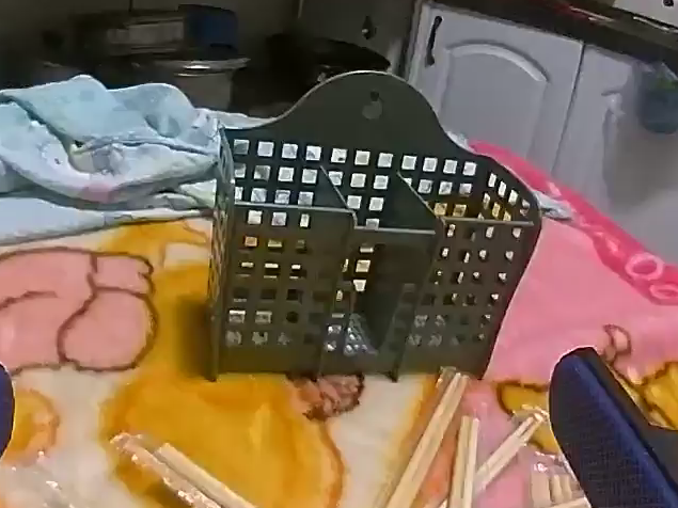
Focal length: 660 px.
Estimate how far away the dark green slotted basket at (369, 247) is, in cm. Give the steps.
Real size ≈ 17.4 cm
Edge pixels: (374, 73), (374, 372)
Apparent size = 372 - 73 = 299 px
Distance from the camera = focal length · real size / apparent size = 660 · 17.4 / 299 = 38.4 cm
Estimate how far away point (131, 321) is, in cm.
38.3
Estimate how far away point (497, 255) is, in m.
0.350
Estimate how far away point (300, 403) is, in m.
0.340
